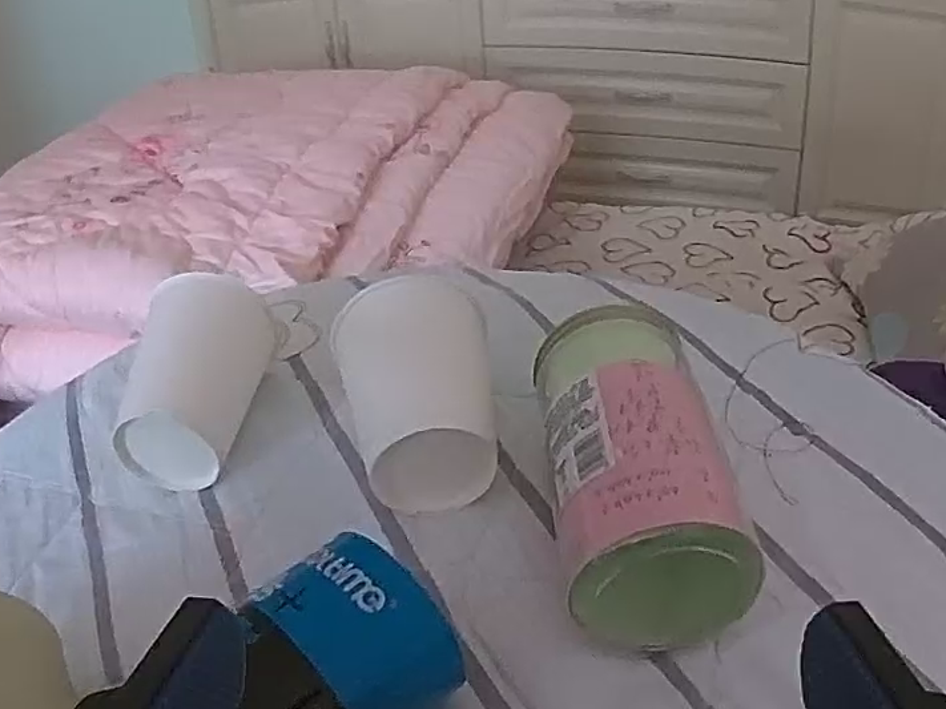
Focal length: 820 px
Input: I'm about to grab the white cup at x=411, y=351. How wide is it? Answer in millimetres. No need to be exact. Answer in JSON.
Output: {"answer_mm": 58}
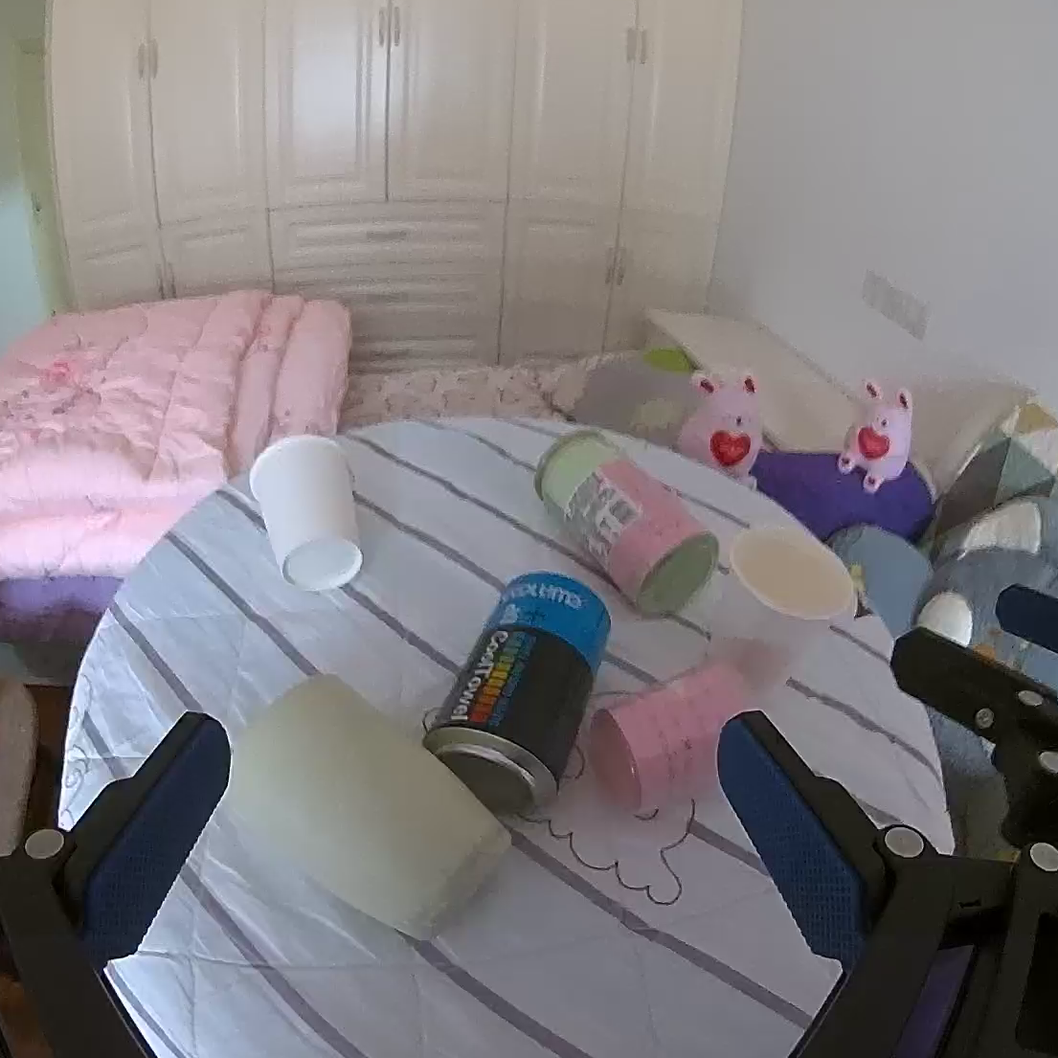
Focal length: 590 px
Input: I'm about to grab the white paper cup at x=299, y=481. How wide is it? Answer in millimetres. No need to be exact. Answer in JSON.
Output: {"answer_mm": 58}
